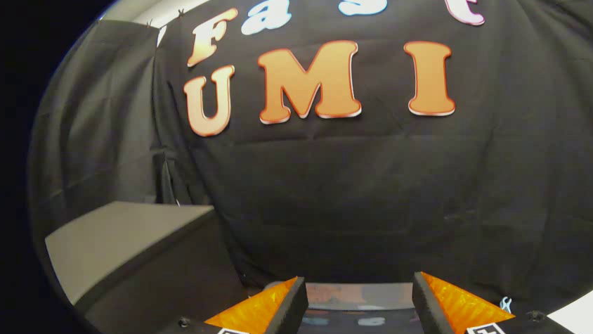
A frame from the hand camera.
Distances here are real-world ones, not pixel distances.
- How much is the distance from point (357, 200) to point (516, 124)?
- 73 cm
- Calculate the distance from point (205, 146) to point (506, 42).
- 144 cm
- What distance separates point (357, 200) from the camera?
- 81 cm
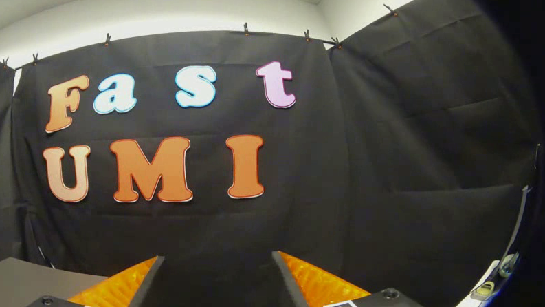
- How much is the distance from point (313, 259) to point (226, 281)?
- 49 cm
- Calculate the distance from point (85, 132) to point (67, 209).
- 48 cm
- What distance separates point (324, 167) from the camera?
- 116 cm
